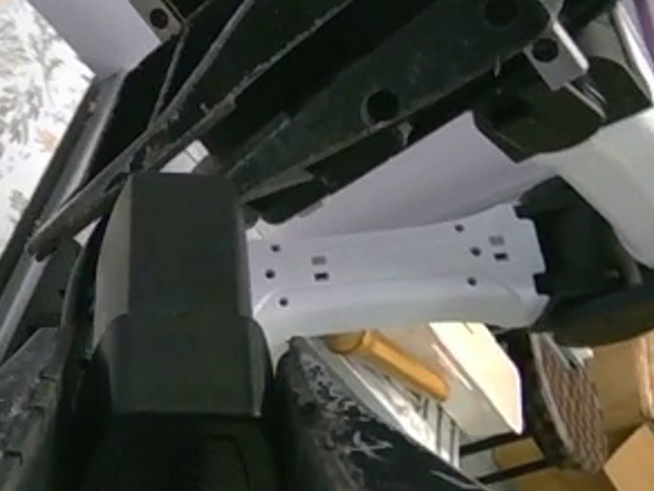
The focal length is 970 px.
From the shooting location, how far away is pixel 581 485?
338.5cm

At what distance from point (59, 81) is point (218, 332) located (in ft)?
2.26

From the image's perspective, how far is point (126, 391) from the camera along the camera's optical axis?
118mm

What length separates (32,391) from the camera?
0.11 metres

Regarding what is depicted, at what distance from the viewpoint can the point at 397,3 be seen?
22.2 cm

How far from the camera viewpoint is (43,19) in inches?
30.53

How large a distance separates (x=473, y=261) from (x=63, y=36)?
446 mm

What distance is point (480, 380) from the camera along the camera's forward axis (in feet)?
3.69

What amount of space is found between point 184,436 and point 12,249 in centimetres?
57.1

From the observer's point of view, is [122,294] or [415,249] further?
[415,249]

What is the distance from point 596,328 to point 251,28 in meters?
0.41

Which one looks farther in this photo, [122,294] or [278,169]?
[278,169]

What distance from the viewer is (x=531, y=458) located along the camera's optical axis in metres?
2.13

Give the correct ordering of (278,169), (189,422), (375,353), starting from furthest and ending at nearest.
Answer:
1. (375,353)
2. (278,169)
3. (189,422)

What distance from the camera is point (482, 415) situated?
115.6cm

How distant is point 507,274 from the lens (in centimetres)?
57.1

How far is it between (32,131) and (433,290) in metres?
0.34

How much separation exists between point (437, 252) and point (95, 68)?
0.42 meters

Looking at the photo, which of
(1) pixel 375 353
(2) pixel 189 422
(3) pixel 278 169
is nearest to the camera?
(2) pixel 189 422

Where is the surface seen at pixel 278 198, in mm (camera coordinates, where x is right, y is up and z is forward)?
(-14, 13, 265)

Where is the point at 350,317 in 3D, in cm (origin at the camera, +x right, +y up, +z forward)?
(1.1, -4.1, 56.7)

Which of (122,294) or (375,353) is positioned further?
(375,353)

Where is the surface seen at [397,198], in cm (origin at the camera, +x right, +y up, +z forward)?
(6.0, 4.3, 89.8)
